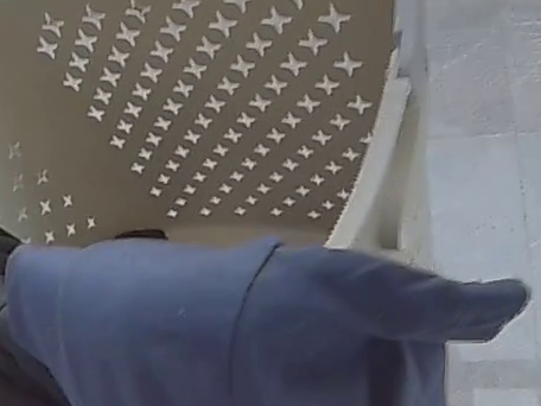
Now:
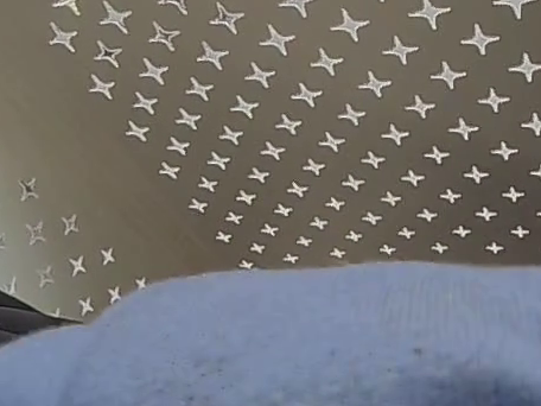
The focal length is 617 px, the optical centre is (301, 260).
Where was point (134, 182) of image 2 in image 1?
[91, 148]
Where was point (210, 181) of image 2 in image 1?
[147, 151]
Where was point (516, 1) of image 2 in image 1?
[348, 65]
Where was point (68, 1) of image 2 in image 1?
[53, 26]
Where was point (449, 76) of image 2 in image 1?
[308, 104]
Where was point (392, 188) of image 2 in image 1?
[274, 169]
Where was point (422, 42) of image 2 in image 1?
[290, 81]
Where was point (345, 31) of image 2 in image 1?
[240, 69]
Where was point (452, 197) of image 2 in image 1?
[317, 181]
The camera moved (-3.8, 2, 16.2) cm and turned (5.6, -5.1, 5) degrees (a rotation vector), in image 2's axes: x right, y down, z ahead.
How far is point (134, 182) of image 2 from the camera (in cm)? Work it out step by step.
Same point in image 1: (91, 148)
Lens distortion: too large to triangulate
Estimated depth ≈ 41.7 cm
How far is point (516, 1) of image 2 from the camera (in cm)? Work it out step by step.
Same point in image 1: (348, 65)
Lens distortion: too large to triangulate
Estimated depth ≈ 25.9 cm
